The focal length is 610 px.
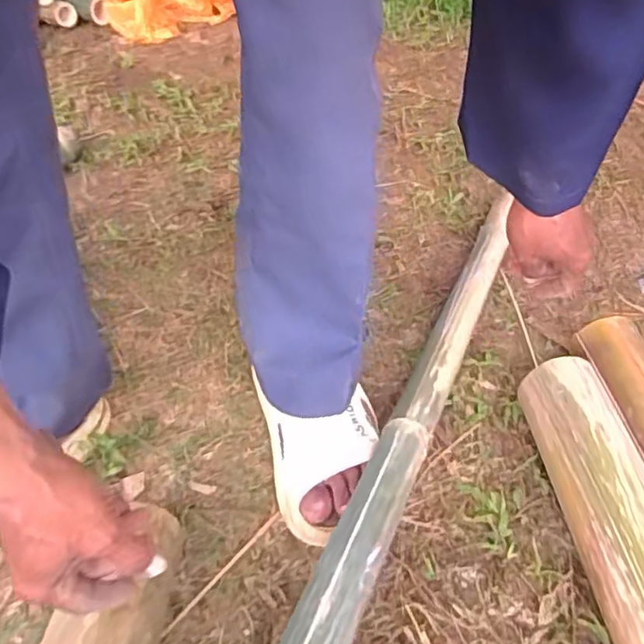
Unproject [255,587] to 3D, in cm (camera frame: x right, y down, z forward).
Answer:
(-5.6, 24.1, 61.1)

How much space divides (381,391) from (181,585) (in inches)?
11.39

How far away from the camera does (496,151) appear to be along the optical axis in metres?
0.432

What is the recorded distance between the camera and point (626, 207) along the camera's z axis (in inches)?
38.47

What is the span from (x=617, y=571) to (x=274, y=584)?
0.306 meters

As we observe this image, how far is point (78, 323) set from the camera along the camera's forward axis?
602 millimetres

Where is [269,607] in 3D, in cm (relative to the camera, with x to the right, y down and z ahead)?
(-4.2, 25.4, 59.9)

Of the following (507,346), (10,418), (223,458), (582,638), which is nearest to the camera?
(10,418)

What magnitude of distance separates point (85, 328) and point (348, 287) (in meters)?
0.253

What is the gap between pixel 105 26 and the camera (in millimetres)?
1412

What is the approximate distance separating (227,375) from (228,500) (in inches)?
6.13

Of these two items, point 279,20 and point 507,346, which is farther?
point 507,346

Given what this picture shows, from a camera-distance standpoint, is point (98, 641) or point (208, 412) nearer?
point (98, 641)

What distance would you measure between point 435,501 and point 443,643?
130mm

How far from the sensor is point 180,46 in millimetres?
1386

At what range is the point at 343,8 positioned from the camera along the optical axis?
380mm

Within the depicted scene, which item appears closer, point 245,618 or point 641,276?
point 245,618

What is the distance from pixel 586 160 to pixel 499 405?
1.244 feet

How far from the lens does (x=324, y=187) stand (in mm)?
468

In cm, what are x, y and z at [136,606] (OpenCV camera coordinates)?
(-13.5, 21.0, 51.1)

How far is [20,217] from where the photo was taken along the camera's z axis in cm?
50.4

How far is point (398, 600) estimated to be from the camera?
1.941ft

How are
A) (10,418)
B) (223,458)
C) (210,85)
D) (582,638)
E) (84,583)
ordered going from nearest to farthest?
1. (10,418)
2. (84,583)
3. (582,638)
4. (223,458)
5. (210,85)
